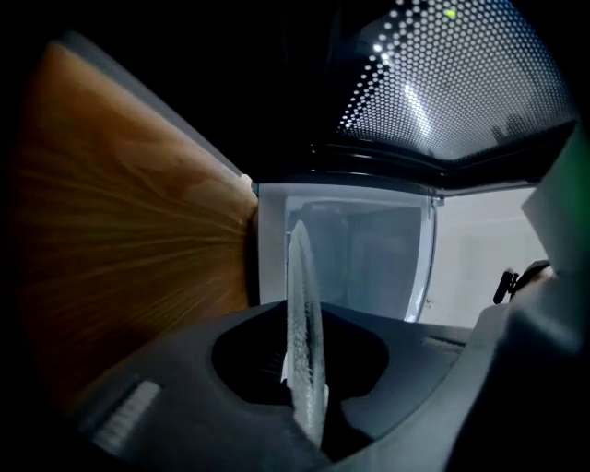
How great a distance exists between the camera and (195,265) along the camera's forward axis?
78 millimetres

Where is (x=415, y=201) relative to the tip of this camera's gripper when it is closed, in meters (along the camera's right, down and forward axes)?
(0.144, -0.094, 0.032)

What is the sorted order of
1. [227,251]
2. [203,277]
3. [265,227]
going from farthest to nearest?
[265,227] → [227,251] → [203,277]

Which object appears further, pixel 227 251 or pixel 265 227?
pixel 265 227

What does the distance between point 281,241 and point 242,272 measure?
2.13 inches

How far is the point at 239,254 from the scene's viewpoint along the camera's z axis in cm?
13.5

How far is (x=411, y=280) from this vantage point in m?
0.16

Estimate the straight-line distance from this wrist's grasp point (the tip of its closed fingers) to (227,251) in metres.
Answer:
0.08

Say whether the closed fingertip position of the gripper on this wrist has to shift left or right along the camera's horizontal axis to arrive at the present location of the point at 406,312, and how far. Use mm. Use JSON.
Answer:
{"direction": "right", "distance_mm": 158}

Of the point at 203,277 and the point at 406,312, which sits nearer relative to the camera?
the point at 203,277

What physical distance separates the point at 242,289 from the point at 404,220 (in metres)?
0.23

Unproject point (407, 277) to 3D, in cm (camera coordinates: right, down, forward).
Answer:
(16.3, 6.3, 16.4)

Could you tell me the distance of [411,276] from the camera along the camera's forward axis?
0.519 feet

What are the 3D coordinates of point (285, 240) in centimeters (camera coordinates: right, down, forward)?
(-1.1, 0.7, 14.9)

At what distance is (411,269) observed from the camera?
0.16 metres

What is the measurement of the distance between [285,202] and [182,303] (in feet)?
0.40

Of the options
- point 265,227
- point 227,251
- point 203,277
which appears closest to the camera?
point 203,277

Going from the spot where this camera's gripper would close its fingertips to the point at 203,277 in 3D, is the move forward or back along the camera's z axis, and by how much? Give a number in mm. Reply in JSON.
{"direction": "back", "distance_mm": 26}

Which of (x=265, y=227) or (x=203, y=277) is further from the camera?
(x=265, y=227)

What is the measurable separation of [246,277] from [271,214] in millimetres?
79

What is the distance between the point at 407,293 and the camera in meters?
0.16

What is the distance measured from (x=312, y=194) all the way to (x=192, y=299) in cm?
13.8

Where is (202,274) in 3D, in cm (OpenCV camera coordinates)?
(-6.4, 2.8, 8.3)

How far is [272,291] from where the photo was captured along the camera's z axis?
6.06 inches

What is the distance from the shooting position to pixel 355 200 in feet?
0.47

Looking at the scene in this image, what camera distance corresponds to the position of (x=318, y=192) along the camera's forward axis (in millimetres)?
142

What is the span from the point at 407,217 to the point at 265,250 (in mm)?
198
